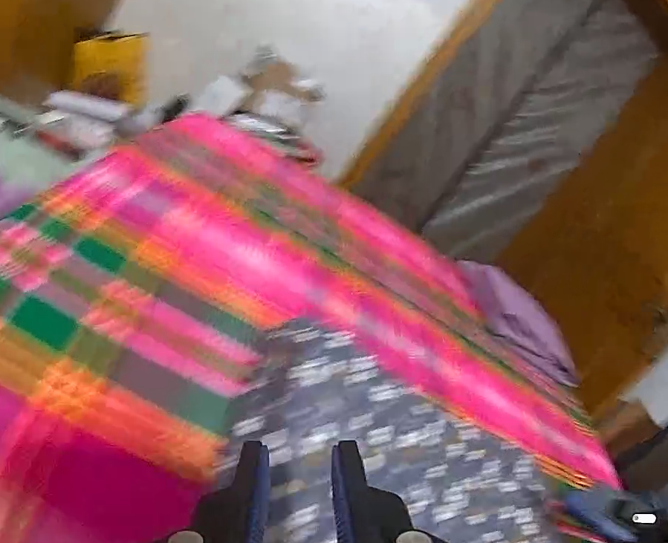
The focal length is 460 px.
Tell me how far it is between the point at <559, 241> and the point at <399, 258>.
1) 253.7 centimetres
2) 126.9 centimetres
2) 126.9 centimetres

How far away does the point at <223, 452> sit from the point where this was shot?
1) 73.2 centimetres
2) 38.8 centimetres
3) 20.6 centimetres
3) 20.6 centimetres

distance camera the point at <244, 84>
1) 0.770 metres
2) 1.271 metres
2) 1.271 metres

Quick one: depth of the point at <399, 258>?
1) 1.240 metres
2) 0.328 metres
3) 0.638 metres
3) 0.638 metres

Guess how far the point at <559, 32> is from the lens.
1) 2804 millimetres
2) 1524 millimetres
2) 1524 millimetres

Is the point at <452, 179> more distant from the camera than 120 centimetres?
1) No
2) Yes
2) Yes

